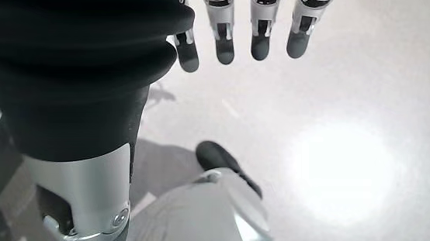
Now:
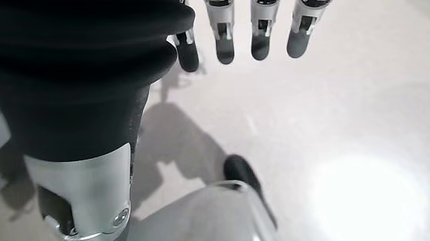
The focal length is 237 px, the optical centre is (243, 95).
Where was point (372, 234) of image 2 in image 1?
[354, 171]
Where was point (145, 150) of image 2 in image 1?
hidden
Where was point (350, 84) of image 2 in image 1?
hidden
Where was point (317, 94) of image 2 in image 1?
[272, 63]
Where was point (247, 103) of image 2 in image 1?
[211, 88]
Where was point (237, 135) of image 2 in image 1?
[210, 122]
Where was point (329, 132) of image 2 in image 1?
[292, 93]
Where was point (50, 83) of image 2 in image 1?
on the gripper
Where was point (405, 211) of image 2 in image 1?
[374, 141]
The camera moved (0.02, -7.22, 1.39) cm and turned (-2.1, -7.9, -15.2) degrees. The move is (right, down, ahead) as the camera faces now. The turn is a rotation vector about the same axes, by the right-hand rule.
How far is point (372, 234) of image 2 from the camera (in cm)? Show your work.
In image 1: (354, 171)
Lens distortion: small
With the camera's turn undone = (354, 171) rotated by (2.1, 7.9, 15.2) degrees = (370, 199)
Shift in y = 199 - 234 = -35 px
Pixels from centre = 199 - 95 = 104 px
Depth = (focal length · move down - pixels from centre · move ahead) / shift = (237 · (-7.22) - 104 · 1.39) / (-35) = (-1711.14 - 144.56) / (-35) = -1855.7 / (-35) = 53.0 cm
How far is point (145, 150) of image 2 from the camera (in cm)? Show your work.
In image 1: hidden, so can't triangulate
Depth ≈ 64.9 cm
